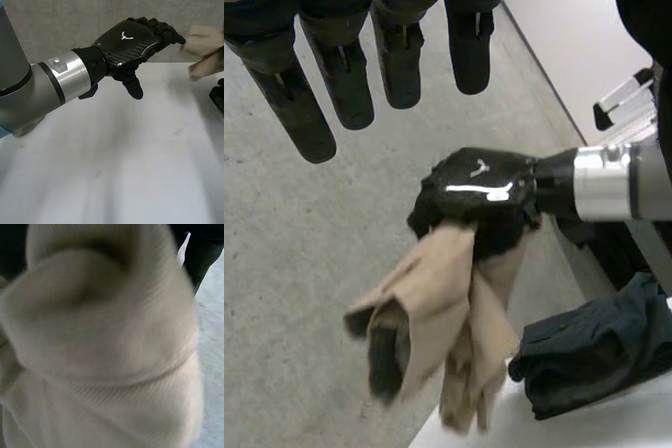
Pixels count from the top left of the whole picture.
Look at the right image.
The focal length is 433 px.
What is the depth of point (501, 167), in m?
0.382
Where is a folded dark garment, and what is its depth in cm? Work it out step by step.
Pixel: (597, 357)
Edge pixels: (523, 384), (671, 312)
Size in pixels = sqrt((671 - 523)^2 + (384 - 312)^2) = 165 px
Physical size: about 21.9 cm
Distance = focal length * physical size / size in pixels = 433 * 21.9 / 165 = 57.5 cm
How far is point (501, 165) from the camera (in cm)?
38.5
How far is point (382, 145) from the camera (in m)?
1.097
